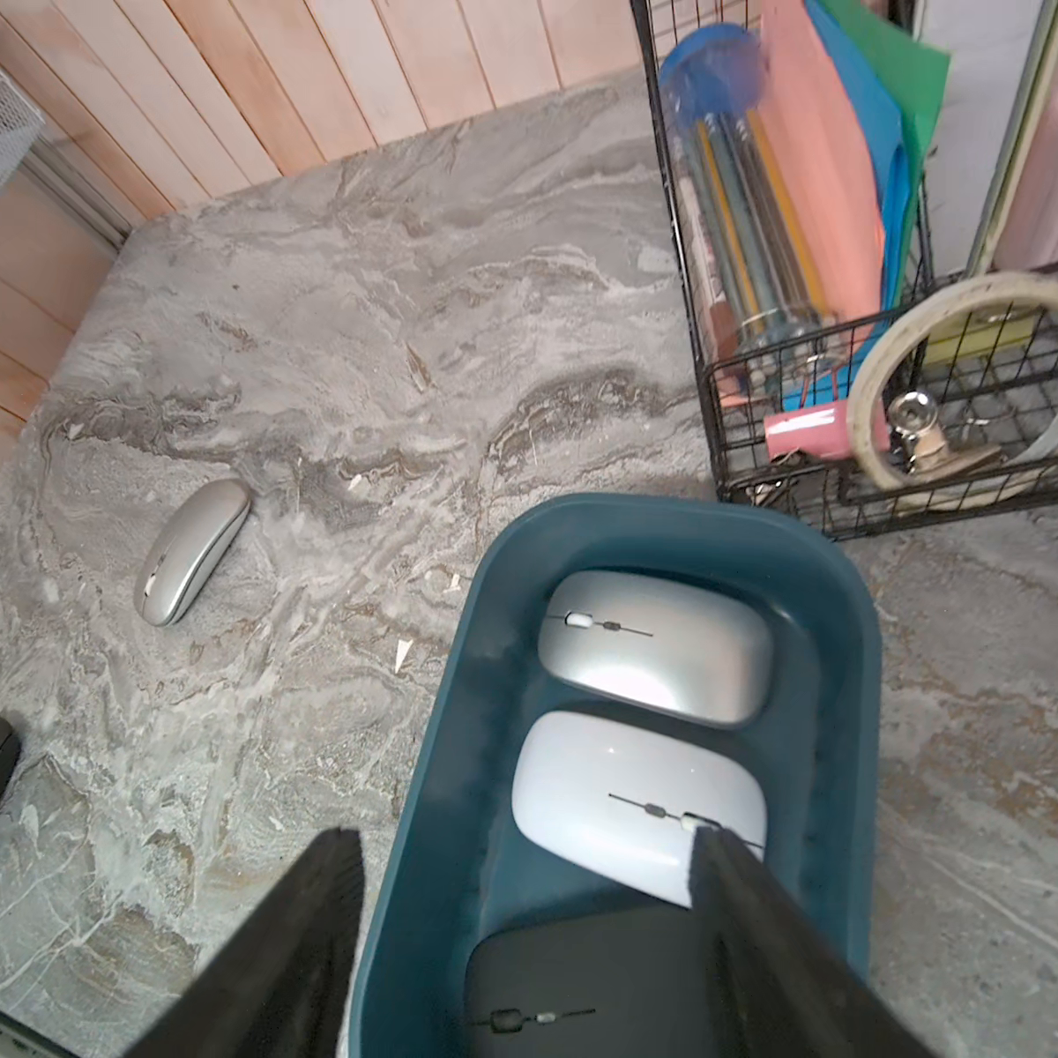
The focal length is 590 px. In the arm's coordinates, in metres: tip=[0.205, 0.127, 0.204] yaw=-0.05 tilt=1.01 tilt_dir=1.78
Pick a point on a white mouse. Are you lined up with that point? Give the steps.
White mouse: at (634, 807)
Spot straight below the gripper: (693, 865)
Offset right in the image ≈ -0.021 m
Offset up in the image ≈ 0.020 m
Image right, in the arm's axes = (cos(yaw), sin(yaw)) = (cos(-0.05), sin(-0.05)) = (0.999, -0.050)
Image up, in the arm's axes = (-sin(yaw), cos(yaw)) = (0.050, 0.999)
Move = offset right · image right + offset up · image up = -0.021 · (0.999, -0.050) + 0.020 · (0.050, 0.999) = (-0.020, 0.021) m
Goal = tip + move = (0.205, 0.127) + (-0.020, 0.021) = (0.185, 0.148) m
Length of the move = √((-0.020)² + 0.021²) = 0.029 m
Lined up (within 0.02 m)? 0.029 ≥ 0.02, so no
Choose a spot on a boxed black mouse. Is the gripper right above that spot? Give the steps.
Boxed black mouse: at (580, 999)
Spot straight below the gripper: (693, 865)
Offset right in the image ≈ -0.048 m
Offset up in the image ≈ -0.042 m
Image right, in the arm's axes = (cos(yaw), sin(yaw)) = (cos(-0.05), sin(-0.05)) = (0.999, -0.050)
Image up, in the arm's axes = (-sin(yaw), cos(yaw)) = (0.050, 0.999)
Move = offset right · image right + offset up · image up = -0.048 · (0.999, -0.050) + (-0.042) · (0.050, 0.999) = (-0.050, -0.040) m
Goal = tip + move = (0.205, 0.127) + (-0.050, -0.040) = (0.155, 0.087) m
Length of the move = √((-0.050)² + (-0.040)²) = 0.064 m
Lined up (within 0.02 m)? 0.064 ≥ 0.02, so no
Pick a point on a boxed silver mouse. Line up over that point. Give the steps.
Boxed silver mouse: at (657, 646)
Spot straight below the gripper: (693, 865)
Offset right in the image ≈ -0.006 m
Offset up in the image ≈ 0.082 m
Image right, in the arm's axes = (cos(yaw), sin(yaw)) = (cos(-0.05), sin(-0.05)) = (0.999, -0.050)
Image up, in the arm's axes = (-sin(yaw), cos(yaw)) = (0.050, 0.999)
Move = offset right · image right + offset up · image up = -0.006 · (0.999, -0.050) + 0.082 · (0.050, 0.999) = (-0.002, 0.082) m
Goal = tip + move = (0.205, 0.127) + (-0.002, 0.082) = (0.203, 0.209) m
Length of the move = √((-0.002)² + 0.082²) = 0.082 m
Lined up before moving (within 0.02 m)? 0.082 ≥ 0.02, so no
